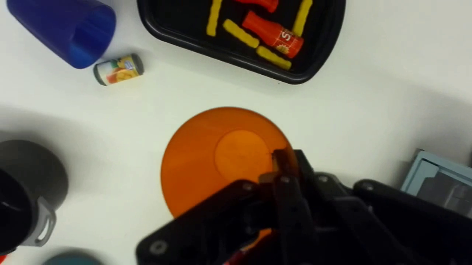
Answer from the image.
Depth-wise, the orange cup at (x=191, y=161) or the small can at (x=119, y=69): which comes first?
the orange cup
